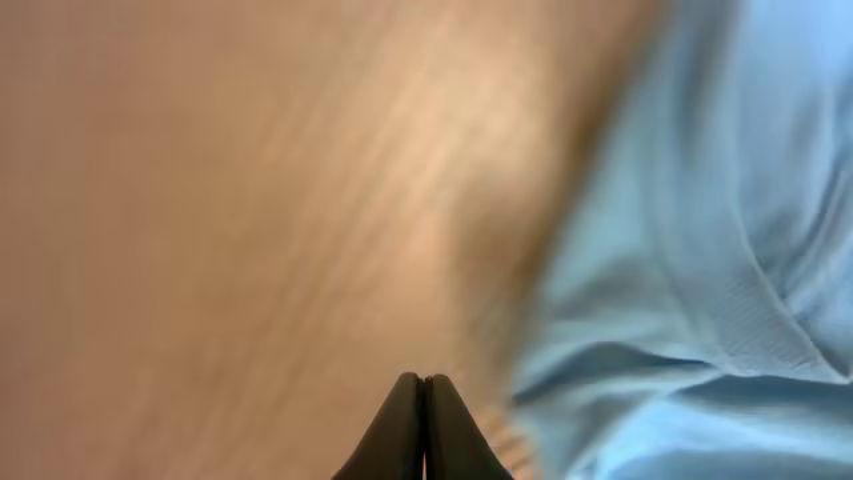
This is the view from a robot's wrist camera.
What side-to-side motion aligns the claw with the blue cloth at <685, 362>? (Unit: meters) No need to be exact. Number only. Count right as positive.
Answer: +0.08
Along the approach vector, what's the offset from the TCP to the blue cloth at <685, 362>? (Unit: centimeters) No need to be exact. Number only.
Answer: 3
